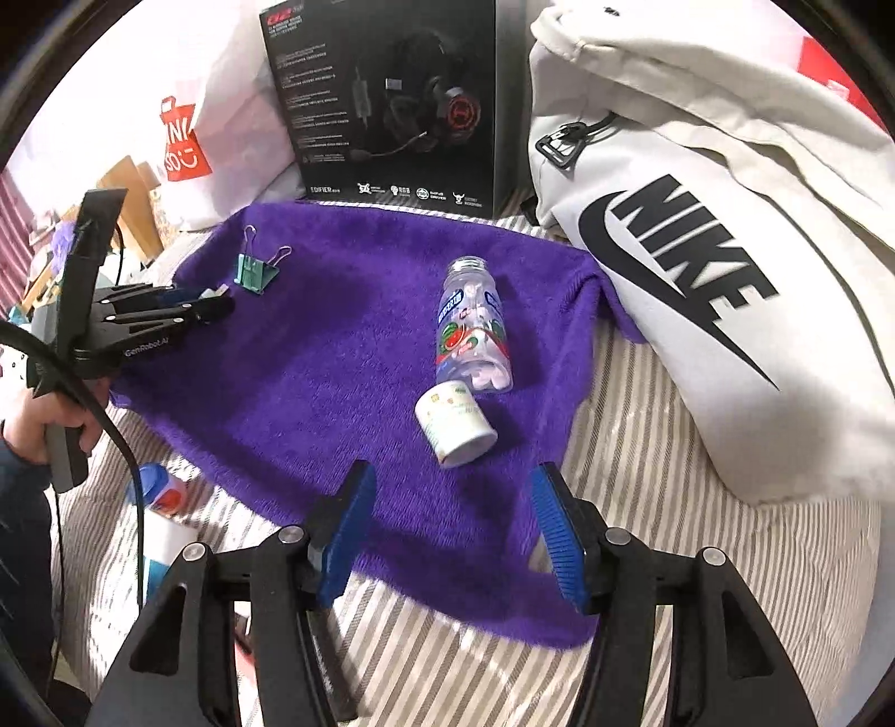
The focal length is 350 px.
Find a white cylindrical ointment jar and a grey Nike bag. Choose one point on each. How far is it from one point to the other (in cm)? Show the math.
White cylindrical ointment jar: pixel (456, 423), depth ≈ 14.9 cm
Grey Nike bag: pixel (728, 251), depth ≈ 10.8 cm
Gap across the image ≈ 14.1 cm
Depth gap = 14.9 - 10.8 = 4.1 cm
Total distance = √(gap across the image² + depth gap²) = √(14.1² + 4.1²) = 14.7 cm
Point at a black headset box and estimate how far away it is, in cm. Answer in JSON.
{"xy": [392, 106], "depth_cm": 20.5}
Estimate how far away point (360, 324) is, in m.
0.216
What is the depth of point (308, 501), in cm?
15.9
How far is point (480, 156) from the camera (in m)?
0.227
